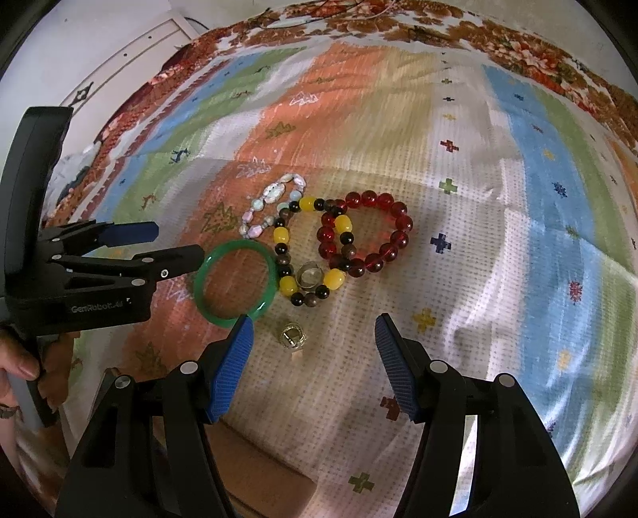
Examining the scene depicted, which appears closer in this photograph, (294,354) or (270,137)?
(294,354)

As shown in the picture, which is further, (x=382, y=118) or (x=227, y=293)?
(x=382, y=118)

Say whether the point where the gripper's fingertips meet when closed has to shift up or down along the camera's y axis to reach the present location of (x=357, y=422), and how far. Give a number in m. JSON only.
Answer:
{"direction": "down", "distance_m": 0.065}

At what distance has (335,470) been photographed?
11.4 cm

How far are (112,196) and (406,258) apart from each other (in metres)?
0.448

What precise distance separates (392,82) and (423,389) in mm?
372

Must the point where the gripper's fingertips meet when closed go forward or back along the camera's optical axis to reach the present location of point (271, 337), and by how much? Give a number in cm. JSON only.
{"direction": "forward", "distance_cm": 3.4}

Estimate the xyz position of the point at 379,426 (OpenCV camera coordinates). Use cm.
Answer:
(3.8, 10.3, 12.4)

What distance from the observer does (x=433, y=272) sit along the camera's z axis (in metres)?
0.158

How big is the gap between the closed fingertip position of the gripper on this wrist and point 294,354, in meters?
0.040

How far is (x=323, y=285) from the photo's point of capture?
165 millimetres

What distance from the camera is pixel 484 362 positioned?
12.4 cm

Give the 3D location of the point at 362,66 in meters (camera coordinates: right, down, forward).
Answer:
(0.074, -0.322, 0.305)

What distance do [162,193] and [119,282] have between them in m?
0.226

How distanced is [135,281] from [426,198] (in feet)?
0.667

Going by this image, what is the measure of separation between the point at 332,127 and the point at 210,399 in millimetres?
268

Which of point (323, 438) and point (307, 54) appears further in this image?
point (307, 54)

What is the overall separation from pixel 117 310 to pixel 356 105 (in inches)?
12.21

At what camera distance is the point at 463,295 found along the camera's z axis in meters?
0.146

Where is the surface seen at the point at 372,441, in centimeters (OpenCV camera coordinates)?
(3.4, 11.2, 12.0)

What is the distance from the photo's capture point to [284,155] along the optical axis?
23.8cm

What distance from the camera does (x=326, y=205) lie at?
0.185 meters

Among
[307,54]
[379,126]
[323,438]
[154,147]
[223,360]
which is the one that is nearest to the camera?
[223,360]

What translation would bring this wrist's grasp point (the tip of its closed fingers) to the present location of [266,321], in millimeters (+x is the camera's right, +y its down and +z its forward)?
(-38, 7, 40)

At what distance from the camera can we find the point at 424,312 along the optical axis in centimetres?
14.9

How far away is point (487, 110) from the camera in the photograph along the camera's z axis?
21.6 cm

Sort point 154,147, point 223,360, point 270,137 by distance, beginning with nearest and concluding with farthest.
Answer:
point 223,360
point 270,137
point 154,147
